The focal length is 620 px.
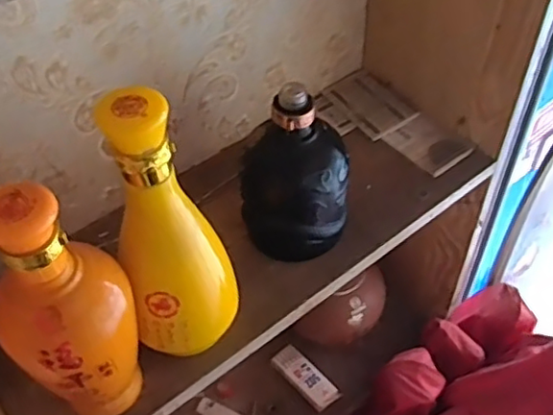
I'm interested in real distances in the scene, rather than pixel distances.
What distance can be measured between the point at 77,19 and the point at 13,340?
10.09 inches

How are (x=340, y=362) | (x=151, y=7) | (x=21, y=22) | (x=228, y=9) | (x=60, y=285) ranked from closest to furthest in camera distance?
(x=60, y=285) → (x=21, y=22) → (x=151, y=7) → (x=228, y=9) → (x=340, y=362)

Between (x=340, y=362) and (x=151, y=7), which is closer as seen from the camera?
(x=151, y=7)

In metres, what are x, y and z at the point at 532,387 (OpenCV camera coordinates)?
(0.329, 0.232, 0.792)

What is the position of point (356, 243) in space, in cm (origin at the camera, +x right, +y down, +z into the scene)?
(8.0, 3.6, 61.6)

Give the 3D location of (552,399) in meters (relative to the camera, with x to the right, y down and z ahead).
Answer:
(0.352, 0.244, 0.783)

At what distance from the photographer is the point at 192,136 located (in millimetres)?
664

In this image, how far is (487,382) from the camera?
817mm

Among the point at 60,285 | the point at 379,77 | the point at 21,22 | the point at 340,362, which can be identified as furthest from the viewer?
the point at 340,362

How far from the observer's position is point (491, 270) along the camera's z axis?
3.090 feet

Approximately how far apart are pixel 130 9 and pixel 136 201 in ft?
0.639

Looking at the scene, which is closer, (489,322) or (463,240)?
(463,240)

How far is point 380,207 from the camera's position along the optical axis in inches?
25.48

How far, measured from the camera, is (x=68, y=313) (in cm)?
39.6

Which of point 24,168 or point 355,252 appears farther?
point 355,252

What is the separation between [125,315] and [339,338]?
0.490 m

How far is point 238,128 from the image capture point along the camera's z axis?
71.0 centimetres

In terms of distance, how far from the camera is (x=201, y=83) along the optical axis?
634 mm

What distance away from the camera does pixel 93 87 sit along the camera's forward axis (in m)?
0.551

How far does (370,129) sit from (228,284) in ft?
0.972

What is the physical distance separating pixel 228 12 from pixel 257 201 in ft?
0.609

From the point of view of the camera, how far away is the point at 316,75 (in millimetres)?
743

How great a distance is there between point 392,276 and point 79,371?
1.952ft
